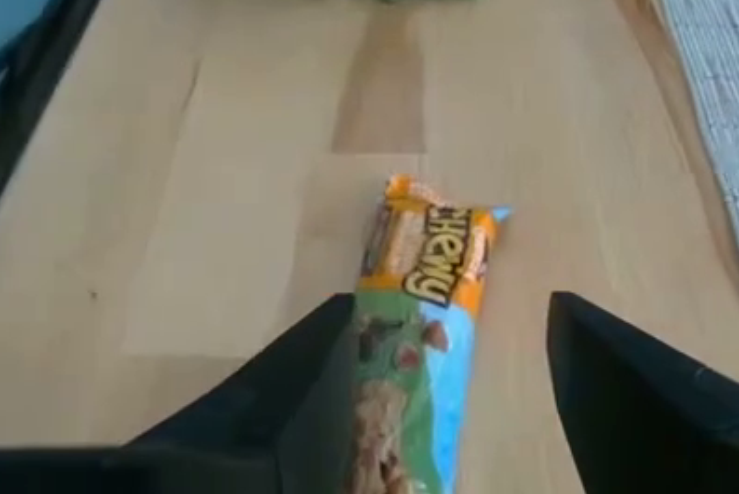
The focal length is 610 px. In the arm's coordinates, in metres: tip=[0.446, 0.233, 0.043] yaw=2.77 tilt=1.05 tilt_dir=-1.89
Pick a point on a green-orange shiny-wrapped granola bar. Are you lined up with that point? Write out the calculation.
Green-orange shiny-wrapped granola bar: pixel (414, 364)
Going straight down, the gripper lands at: (456, 393)
Error right in the image ≈ -0.008 m
Error up in the image ≈ 0.005 m
Image right, in the arm's axes = (cos(yaw), sin(yaw)) = (cos(2.77), sin(2.77)) = (-0.932, 0.363)
Image up, in the arm's axes = (-sin(yaw), cos(yaw)) = (-0.363, -0.932)
Move = error right × image right + error up × image up = -0.008 × (-0.932, 0.363) + 0.005 × (-0.363, -0.932) = (0.006, -0.008) m
Target = tip + move = (0.446, 0.233) + (0.006, -0.008) = (0.452, 0.225) m
Length of the move = √(0.006² + (-0.008)²) = 0.010 m
Lined up (within 0.02 m)? 0.010 < 0.02, so yes
